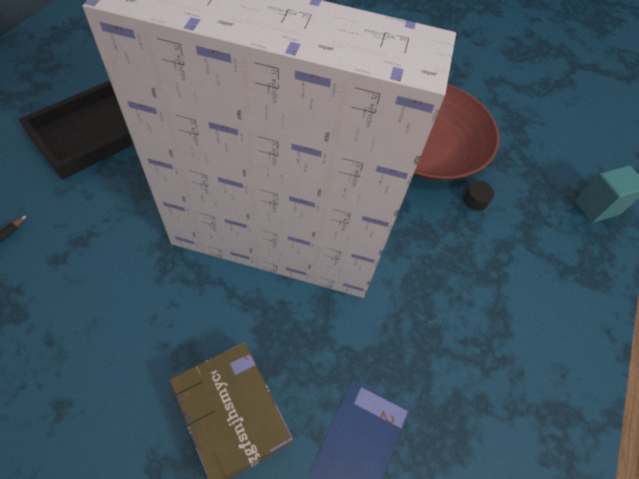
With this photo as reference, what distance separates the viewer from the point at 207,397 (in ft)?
1.200

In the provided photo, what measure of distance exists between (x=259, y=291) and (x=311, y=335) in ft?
0.218

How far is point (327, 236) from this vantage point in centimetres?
37.8

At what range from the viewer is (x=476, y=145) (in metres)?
0.553

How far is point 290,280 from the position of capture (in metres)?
0.457

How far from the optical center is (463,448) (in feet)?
1.277

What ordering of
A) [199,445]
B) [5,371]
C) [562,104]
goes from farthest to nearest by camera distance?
[562,104], [5,371], [199,445]

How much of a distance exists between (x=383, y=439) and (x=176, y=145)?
287 millimetres

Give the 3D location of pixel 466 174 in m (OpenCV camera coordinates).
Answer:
(0.159, -0.070, 0.499)

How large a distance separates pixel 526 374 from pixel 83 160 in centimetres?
49.8

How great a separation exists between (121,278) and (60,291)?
0.178 feet

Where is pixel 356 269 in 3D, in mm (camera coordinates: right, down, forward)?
(33, 27, 410)

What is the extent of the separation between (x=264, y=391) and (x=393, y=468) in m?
0.122

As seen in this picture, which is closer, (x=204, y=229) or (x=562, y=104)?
(x=204, y=229)

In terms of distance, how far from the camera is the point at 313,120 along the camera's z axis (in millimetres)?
276

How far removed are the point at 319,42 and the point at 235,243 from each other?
0.740 ft

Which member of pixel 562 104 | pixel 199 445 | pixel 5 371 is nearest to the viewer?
pixel 199 445

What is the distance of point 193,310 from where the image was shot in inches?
17.04

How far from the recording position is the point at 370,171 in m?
0.300

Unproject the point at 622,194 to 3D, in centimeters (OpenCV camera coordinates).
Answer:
(31.7, -4.7, 48.3)

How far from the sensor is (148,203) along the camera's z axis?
0.491m

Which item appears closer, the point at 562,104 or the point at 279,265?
the point at 279,265
